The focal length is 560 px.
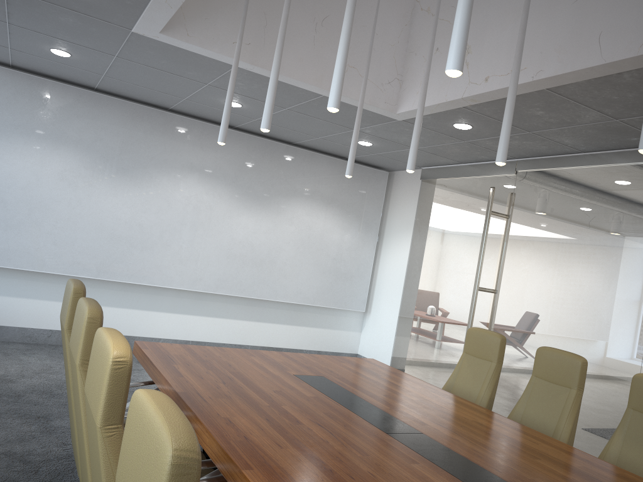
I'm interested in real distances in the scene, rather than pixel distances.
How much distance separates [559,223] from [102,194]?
589 centimetres

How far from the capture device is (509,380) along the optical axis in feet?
22.6

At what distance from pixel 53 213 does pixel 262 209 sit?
2.93 m

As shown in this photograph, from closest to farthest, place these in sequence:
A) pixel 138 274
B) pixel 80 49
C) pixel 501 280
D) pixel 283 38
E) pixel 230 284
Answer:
pixel 283 38, pixel 80 49, pixel 501 280, pixel 138 274, pixel 230 284

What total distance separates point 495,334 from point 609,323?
5.86ft

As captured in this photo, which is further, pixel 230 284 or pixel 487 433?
pixel 230 284

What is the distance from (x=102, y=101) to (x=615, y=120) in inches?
243

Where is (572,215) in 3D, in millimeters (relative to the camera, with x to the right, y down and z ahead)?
(2927, -296, 6481)

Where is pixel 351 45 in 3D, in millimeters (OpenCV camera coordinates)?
(311, -2040, 5808)

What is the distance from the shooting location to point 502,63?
4.82 meters

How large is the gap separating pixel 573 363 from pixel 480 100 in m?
2.48

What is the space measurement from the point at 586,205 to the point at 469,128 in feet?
5.29

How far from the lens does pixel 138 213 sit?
7.78 meters

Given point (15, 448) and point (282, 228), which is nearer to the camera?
point (15, 448)

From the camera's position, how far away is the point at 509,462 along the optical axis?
2.96 m

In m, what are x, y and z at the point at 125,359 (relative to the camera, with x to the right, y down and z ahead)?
(-0.64, 0.39, 1.83)

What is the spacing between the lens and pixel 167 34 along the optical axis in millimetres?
4923

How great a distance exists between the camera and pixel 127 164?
7676 millimetres

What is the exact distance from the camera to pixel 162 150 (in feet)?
25.9

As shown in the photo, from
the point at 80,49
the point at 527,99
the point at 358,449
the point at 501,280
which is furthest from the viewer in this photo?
the point at 501,280

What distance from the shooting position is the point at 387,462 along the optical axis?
8.70ft

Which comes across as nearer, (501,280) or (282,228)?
(501,280)

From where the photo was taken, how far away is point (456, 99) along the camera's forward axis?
5.28 metres
